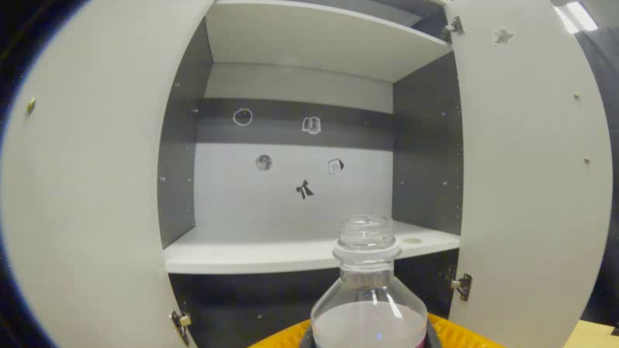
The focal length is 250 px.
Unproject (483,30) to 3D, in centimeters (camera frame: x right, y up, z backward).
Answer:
(30.2, 32.6, -31.1)

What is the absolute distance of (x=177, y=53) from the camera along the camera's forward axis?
0.841 ft

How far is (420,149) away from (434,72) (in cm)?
21.6

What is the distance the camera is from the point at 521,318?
209 millimetres

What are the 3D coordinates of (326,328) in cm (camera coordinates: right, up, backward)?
(0.4, -8.2, -9.6)

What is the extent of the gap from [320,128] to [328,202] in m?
0.210

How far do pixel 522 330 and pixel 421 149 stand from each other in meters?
0.480

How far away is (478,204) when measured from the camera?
0.347m

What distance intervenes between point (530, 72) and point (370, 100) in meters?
0.443

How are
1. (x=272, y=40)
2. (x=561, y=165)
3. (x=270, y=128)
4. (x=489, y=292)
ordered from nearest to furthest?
(x=561, y=165) < (x=489, y=292) < (x=272, y=40) < (x=270, y=128)

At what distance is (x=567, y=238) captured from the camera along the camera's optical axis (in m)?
0.175

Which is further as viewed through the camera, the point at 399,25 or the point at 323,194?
the point at 323,194

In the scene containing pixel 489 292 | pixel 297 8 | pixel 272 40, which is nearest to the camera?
pixel 489 292

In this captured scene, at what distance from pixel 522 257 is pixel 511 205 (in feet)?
0.305

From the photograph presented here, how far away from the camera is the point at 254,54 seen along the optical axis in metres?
0.529

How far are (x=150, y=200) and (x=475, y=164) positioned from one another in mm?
485

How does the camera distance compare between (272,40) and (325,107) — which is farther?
(325,107)

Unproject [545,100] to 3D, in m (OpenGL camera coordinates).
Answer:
(0.319, 0.132, -0.217)

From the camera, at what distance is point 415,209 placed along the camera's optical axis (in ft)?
1.791

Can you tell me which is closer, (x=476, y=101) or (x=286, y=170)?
(x=476, y=101)

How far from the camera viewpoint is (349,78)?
63.4 centimetres

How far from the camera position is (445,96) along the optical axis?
44.8 centimetres

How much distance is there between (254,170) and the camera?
1.914 feet
